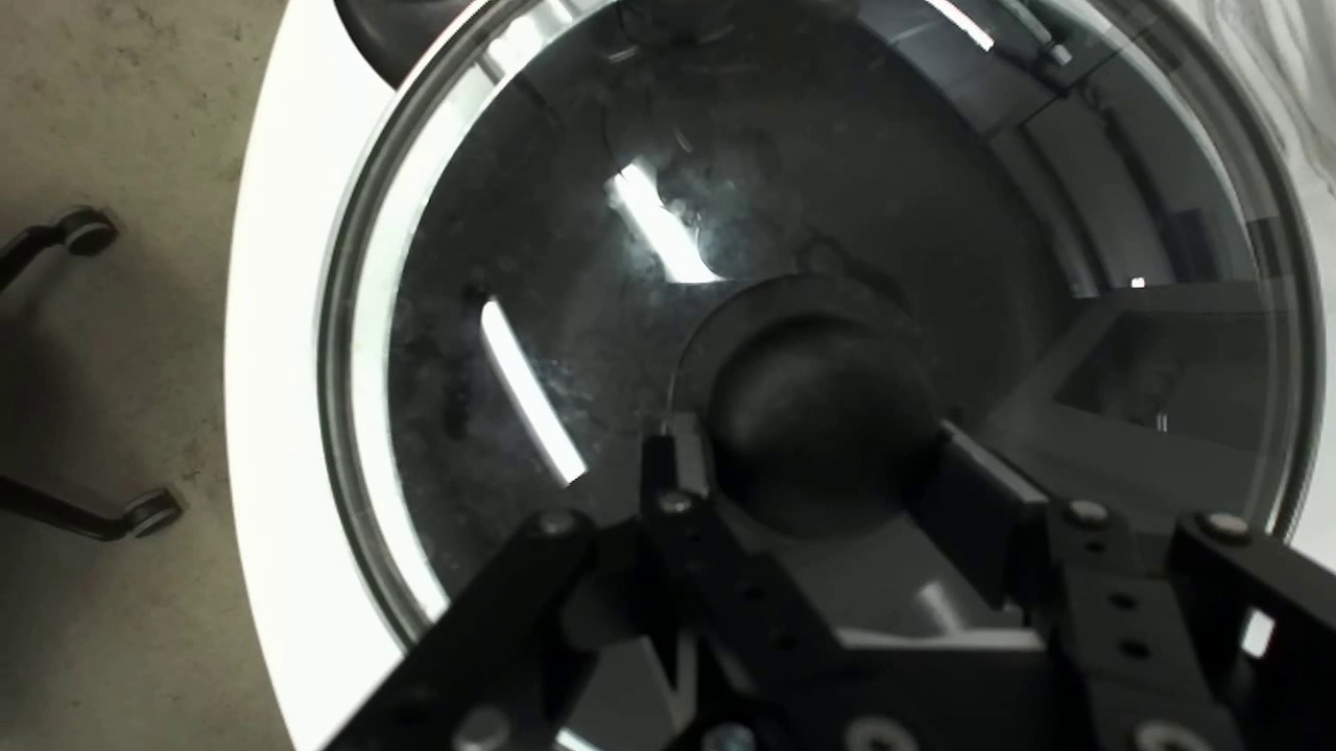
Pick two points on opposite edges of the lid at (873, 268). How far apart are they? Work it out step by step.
True span: about 26.1 cm
Edges: (322, 336), (1297, 217)
Apparent span = sqrt((1297 - 322)^2 + (336 - 217)^2) = 982 px
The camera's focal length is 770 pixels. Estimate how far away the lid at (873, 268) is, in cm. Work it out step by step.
Distance = focal length * true span / apparent span = 770 * 26.1 / 982 = 20.5 cm
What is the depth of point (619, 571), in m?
0.116
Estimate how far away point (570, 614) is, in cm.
10.7
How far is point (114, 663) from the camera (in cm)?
113.9
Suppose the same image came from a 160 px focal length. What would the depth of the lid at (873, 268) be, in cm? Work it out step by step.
Distance = focal length * true span / apparent span = 160 * 26.1 / 982 = 4.3 cm
